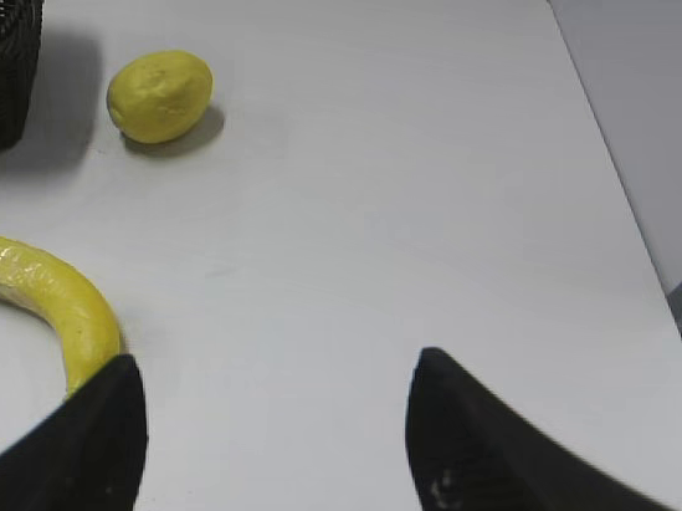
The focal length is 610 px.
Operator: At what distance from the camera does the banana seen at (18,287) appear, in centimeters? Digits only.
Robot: 34.1
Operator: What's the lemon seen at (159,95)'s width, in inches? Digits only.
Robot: 3.1
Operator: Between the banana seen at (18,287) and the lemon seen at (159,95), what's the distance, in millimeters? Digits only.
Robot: 167
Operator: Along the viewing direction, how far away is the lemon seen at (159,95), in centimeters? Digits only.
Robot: 42.3
